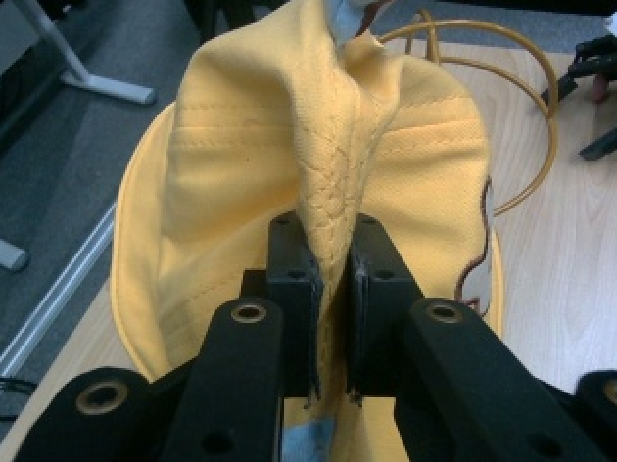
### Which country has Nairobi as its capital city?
Kenya

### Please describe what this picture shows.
A black gripper pinches a yellow fabric item resembling a cap above a light wood-grain table, with a looped yellowish-brown cable behind it and a grey floor to the left.

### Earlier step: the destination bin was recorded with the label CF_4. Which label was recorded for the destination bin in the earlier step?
CF_4

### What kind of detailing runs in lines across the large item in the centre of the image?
Rows of stitching

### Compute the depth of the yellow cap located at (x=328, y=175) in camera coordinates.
3.5 in.

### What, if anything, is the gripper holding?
A yellow fabric item, resembling a cap

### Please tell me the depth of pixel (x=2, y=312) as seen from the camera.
48.4 in.

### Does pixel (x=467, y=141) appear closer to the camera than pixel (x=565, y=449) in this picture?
No.

